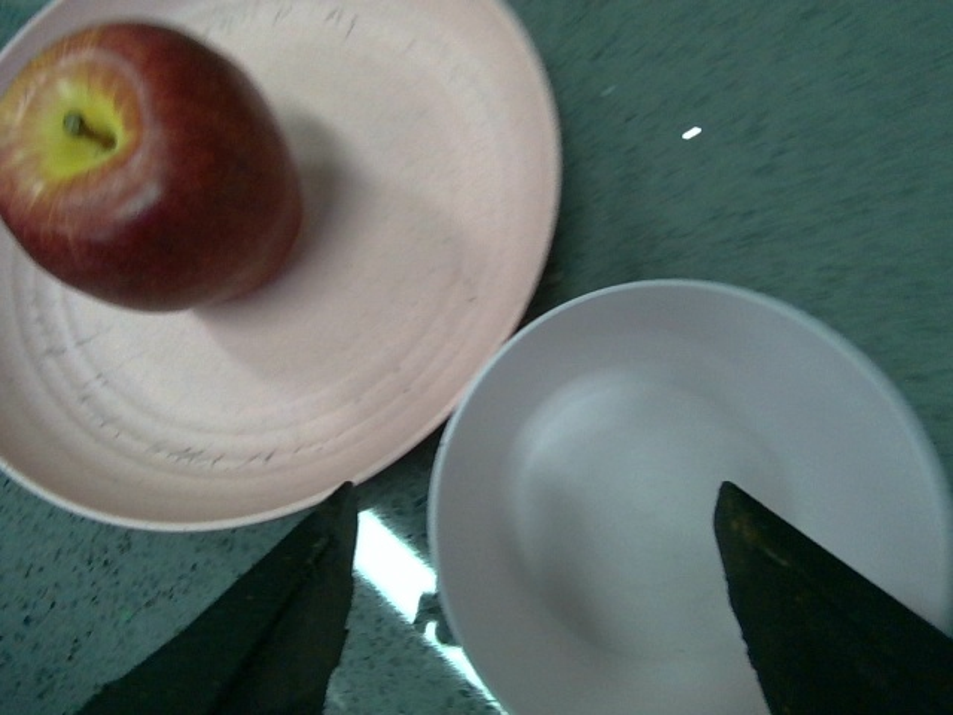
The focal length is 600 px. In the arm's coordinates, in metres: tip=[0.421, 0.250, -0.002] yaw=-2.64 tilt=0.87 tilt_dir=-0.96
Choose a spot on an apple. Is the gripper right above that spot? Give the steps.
Apple: pixel (151, 189)
Where the gripper would land: (536, 532)
Error right in the picture ≈ -0.092 m
Error up in the picture ≈ 0.077 m
Picture right, in the arm's axes = (cos(yaw), sin(yaw)) = (cos(-2.64), sin(-2.64)) = (-0.877, -0.481)
Picture up, in the arm's axes = (-sin(yaw), cos(yaw)) = (0.481, -0.877)
Move = error right × picture right + error up × picture up = -0.092 × (-0.877, -0.481) + 0.077 × (0.481, -0.877) = (0.118, -0.023) m
New position = tip + move = (0.421, 0.250) + (0.118, -0.023) = (0.539, 0.227) m
Length of the move = √(0.118² + (-0.023)²) = 0.120 m
Lined up (within 0.02 m)? 0.120 ≥ 0.02, so no
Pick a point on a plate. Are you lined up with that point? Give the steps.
Plate: pixel (590, 447)
Where the gripper would land: (536, 532)
Error right in the picture ≈ 0.018 m
Error up in the picture ≈ 0.026 m
Picture right, in the arm's axes = (cos(yaw), sin(yaw)) = (cos(-2.64), sin(-2.64)) = (-0.877, -0.481)
Picture up, in the arm's axes = (-sin(yaw), cos(yaw)) = (0.481, -0.877)
Move = error right × picture right + error up × picture up = 0.018 × (-0.877, -0.481) + 0.026 × (0.481, -0.877) = (-0.003, -0.031) m
New position = tip + move = (0.421, 0.250) + (-0.003, -0.031) = (0.418, 0.219) m
Length of the move = √((-0.003)² + (-0.031)²) = 0.031 m
Lined up (within 0.02 m)? 0.031 ≥ 0.02, so no
